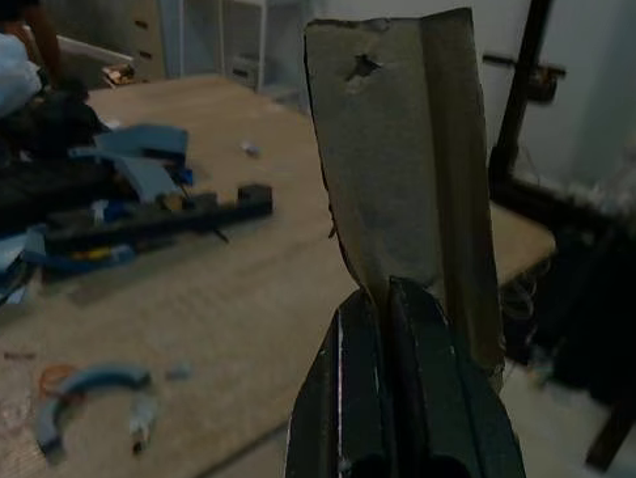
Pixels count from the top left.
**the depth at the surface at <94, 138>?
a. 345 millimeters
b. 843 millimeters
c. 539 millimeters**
c. 539 millimeters

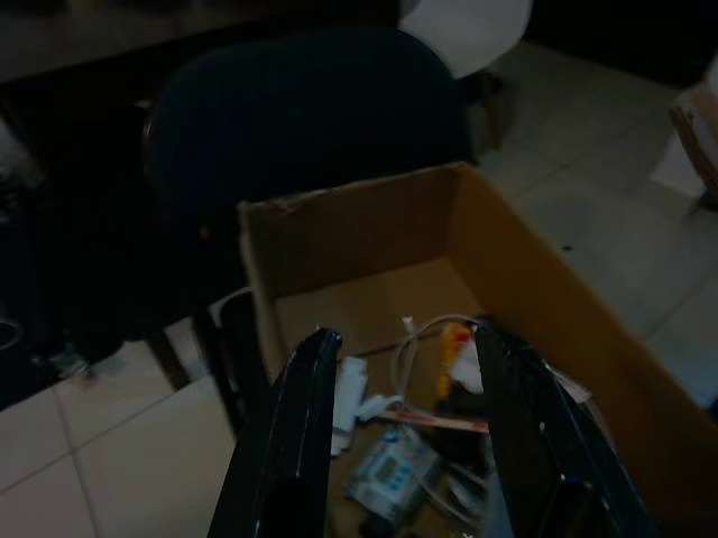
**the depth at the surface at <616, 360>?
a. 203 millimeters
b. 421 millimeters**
b. 421 millimeters

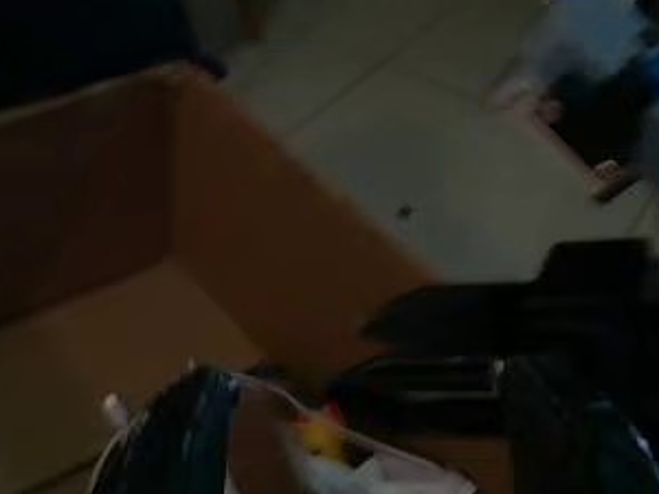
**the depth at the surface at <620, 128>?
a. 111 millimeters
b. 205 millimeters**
b. 205 millimeters

